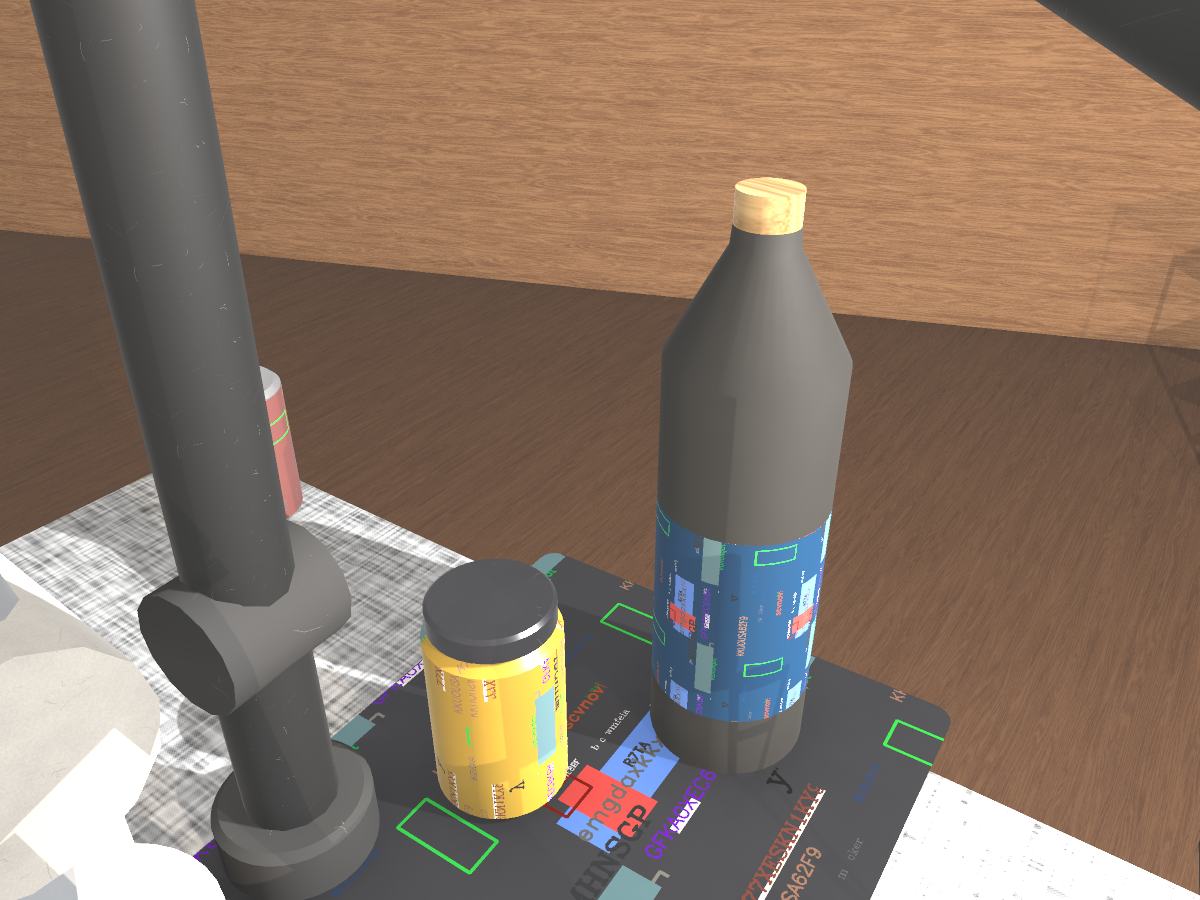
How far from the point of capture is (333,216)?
10.069 ft

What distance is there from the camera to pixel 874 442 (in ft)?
7.07

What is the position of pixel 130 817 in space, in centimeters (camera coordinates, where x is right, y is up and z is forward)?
(-24.7, -19.3, 51.1)

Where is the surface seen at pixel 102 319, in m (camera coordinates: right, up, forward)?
(-1.416, 0.371, 2.763)

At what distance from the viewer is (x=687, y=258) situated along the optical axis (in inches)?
111.16

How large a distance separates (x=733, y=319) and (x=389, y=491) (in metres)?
1.66

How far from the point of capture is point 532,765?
1.605ft

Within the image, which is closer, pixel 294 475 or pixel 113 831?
pixel 113 831

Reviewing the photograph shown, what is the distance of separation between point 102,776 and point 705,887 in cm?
28.3

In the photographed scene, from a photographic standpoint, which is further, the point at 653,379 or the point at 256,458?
the point at 653,379

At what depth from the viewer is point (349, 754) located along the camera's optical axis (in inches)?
19.74

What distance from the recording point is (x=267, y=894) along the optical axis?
0.46 metres

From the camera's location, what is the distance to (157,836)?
19.71 inches

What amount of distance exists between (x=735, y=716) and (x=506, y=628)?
0.14m

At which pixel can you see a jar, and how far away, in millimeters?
(496, 687), 454 millimeters

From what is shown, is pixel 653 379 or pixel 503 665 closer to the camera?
pixel 503 665

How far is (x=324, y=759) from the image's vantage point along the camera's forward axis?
18.16 inches

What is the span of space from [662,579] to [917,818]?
185 millimetres
